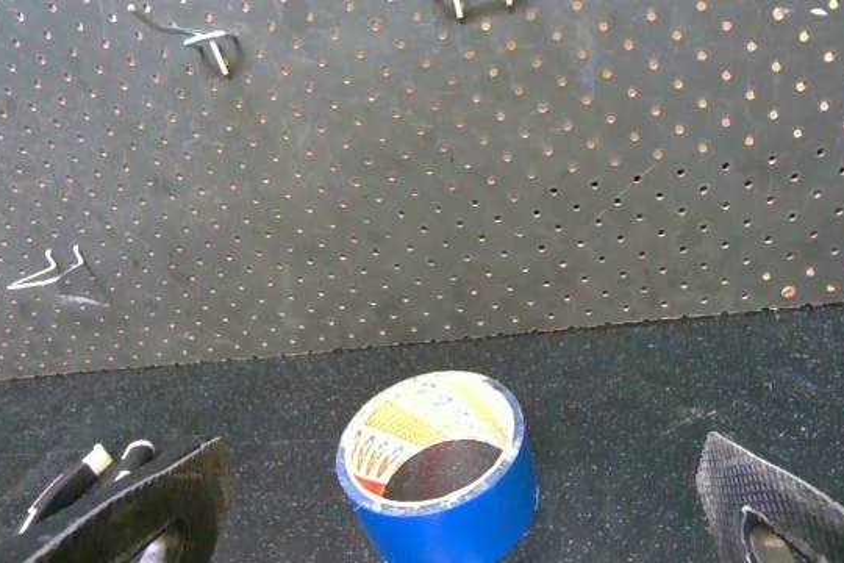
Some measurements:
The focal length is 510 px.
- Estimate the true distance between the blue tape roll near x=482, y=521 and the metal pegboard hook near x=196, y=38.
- about 32.3 centimeters
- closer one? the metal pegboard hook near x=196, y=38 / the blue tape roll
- the blue tape roll
